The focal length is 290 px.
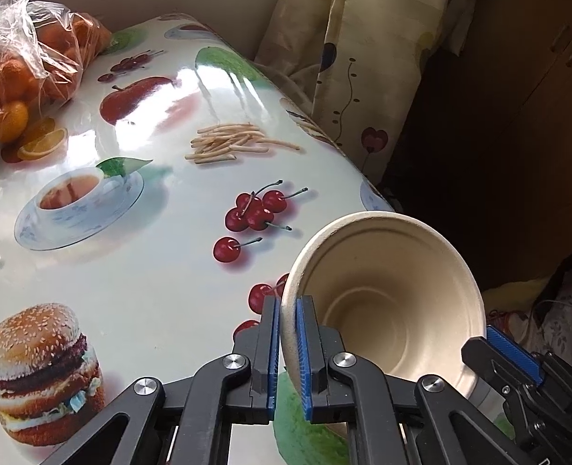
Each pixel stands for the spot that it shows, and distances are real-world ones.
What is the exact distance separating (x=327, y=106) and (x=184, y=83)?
20.7 cm

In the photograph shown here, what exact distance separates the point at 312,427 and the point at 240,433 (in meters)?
0.042

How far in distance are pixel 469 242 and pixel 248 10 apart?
2.781ft

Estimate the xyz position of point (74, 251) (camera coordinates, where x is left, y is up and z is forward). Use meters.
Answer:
(0.138, -0.013, 0.149)

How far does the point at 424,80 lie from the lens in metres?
0.665

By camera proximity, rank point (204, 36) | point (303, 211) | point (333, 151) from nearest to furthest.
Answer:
point (303, 211), point (333, 151), point (204, 36)

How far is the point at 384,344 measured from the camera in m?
0.174

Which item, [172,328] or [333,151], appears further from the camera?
[333,151]

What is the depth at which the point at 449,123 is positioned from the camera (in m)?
0.666

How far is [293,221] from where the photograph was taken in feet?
0.669

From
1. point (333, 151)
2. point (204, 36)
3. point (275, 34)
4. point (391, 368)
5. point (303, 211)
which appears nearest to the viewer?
point (391, 368)

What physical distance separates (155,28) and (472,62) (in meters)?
0.745

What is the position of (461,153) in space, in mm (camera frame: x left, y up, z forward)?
(-495, 221, 674)

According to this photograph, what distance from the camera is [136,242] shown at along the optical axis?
16.7 centimetres

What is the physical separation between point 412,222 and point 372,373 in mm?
114

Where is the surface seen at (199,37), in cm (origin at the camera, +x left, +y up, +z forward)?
(11.5, 26.0, 30.4)

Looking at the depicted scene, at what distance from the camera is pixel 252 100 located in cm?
25.7

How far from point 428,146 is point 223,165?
2.418 feet

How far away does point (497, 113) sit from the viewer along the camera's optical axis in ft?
1.803

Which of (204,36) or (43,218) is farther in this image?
(204,36)

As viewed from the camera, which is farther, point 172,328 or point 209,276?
point 209,276

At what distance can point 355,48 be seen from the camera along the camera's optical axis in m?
0.318

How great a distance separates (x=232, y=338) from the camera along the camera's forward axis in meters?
0.156
